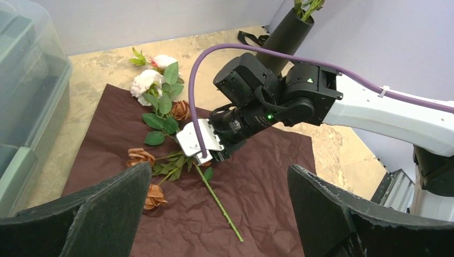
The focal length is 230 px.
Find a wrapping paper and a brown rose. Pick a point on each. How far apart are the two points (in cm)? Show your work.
Wrapping paper: at (184, 229), depth ≈ 42.0 cm
Brown rose: at (180, 108), depth ≈ 48.3 cm
Offset in the image plane ≈ 22.8 cm
Depth offset = 48.3 - 42.0 = 6.3 cm
Distance = sqrt(offset in the image plane^2 + depth offset^2) = sqrt(22.8^2 + 6.3^2) = 23.7 cm
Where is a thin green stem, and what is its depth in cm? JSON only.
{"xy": [207, 184], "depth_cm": 47.4}
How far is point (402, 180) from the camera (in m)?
0.78
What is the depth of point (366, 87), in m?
0.32
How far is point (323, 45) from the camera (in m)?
0.83
